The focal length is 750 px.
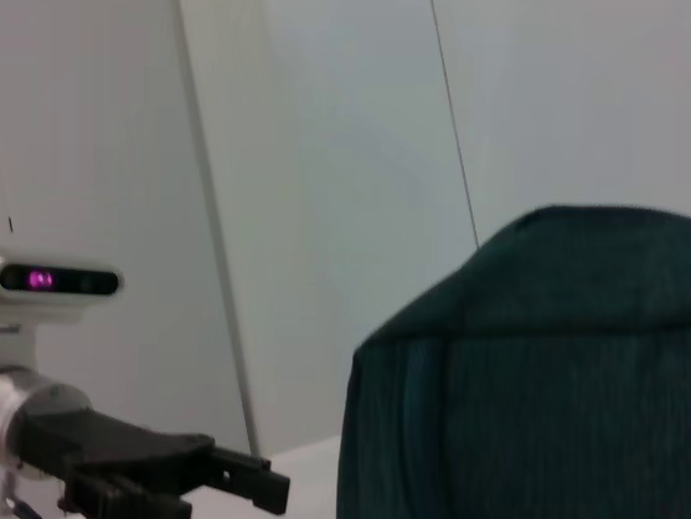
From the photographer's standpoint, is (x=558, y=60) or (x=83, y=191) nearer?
(x=558, y=60)

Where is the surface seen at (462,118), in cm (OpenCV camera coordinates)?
(11.5, -13.9, 73.7)

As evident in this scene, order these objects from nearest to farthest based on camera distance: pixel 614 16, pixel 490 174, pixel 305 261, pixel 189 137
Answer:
pixel 614 16, pixel 490 174, pixel 305 261, pixel 189 137

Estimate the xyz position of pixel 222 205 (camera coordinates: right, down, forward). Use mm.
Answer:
(-202, -89, 1243)

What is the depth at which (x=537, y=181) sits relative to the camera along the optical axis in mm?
679

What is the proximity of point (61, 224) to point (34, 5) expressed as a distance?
35.3cm

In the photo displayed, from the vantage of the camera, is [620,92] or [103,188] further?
[103,188]

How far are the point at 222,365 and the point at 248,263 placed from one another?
226 mm

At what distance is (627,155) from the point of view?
23.49 inches

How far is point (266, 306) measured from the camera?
118.1 centimetres

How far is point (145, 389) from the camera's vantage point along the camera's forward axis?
128.3 centimetres

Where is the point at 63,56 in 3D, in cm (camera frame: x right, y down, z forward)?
(-45.7, -33.0, 123.8)

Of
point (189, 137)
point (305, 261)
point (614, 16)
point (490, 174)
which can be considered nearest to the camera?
point (614, 16)

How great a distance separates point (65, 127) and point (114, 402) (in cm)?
45.9

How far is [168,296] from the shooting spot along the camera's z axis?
4.248ft

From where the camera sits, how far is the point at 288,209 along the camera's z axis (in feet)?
3.483

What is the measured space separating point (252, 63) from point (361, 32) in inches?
10.55

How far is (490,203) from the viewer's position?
2.404 ft

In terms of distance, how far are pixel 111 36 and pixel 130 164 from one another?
0.214m

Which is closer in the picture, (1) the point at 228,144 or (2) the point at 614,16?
(2) the point at 614,16

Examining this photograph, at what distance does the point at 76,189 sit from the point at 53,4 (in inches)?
11.85

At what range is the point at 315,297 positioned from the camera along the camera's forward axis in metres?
1.050

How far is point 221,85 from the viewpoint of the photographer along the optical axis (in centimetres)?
115.3
